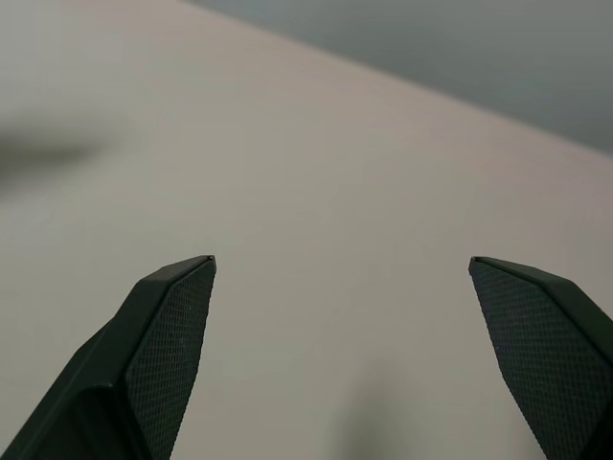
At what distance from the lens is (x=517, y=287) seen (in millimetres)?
80

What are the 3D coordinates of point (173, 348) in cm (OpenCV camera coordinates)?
(-2.4, 2.2, 7.2)

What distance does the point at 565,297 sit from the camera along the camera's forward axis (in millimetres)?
70

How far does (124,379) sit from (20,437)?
0.015 m

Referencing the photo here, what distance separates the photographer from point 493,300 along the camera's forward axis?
0.296 feet

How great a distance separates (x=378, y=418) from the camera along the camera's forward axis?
5.68 inches

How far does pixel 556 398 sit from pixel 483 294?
1.22 inches

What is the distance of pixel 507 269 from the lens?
0.280 ft

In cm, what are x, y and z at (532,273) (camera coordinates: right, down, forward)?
(4.9, 0.9, 7.9)

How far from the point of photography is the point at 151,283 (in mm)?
74

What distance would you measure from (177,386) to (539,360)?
0.231ft

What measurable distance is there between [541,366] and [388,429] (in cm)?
8.7

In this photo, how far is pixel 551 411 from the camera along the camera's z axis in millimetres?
69

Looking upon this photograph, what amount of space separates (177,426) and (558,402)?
71 millimetres

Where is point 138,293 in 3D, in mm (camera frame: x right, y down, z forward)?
(-31, 12, 71)

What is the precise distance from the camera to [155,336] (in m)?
0.064

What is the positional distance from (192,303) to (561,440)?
0.245ft

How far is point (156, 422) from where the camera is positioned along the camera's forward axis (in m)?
0.065
